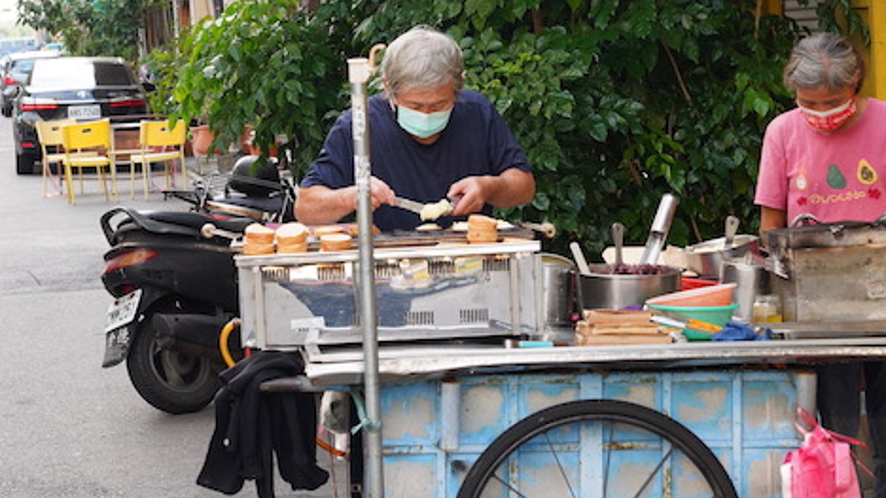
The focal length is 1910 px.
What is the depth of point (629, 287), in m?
5.488
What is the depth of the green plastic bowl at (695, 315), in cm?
523.4
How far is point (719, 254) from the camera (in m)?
6.074
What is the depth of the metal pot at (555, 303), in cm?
550.4
